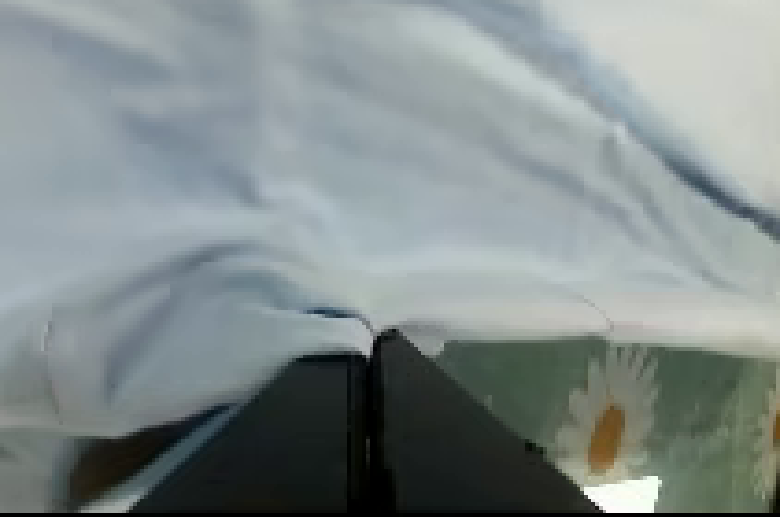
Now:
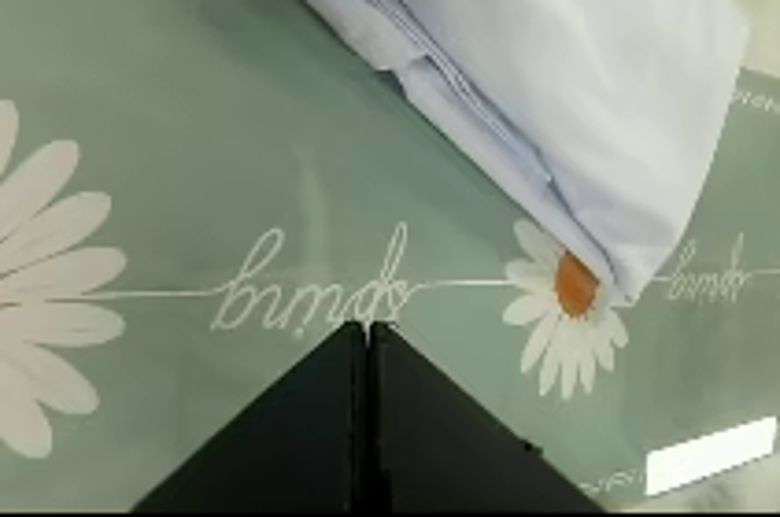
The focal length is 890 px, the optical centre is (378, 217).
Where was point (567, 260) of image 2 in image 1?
[607, 416]
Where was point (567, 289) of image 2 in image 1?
[601, 443]
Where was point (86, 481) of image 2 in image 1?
out of view
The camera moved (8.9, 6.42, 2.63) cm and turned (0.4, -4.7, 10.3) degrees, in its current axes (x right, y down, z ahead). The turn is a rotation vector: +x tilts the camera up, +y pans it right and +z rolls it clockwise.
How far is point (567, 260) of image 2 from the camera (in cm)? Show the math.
In image 1: (607, 416)
Lens distortion: small
Corrected for the turn = (607, 416) rotated by (-0.4, 4.7, -10.3) degrees = (720, 376)
Shift in x = 720 - 567 = 153 px
Pixels from centre = 720 - 378 = 342 px
Depth = (focal length * move right - pixels from centre * move ahead) / shift = (890 * 8.9 - 342 * 2.63) / 153 = (7921 - 899.46) / 153 = 7021.54 / 153 = 45.9 cm
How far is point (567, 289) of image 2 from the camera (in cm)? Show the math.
In image 1: (601, 443)
Lens distortion: small
Corrected for the turn = (601, 443) rotated by (-0.4, 4.7, -10.3) degrees = (719, 404)
Shift in x = 719 - 567 = 152 px
Pixels from centre = 719 - 378 = 341 px
Depth = (focal length * move right - pixels from centre * move ahead) / shift = (890 * 8.9 - 341 * 2.63) / 152 = (7921 - 896.83) / 152 = 7024.17 / 152 = 46.2 cm
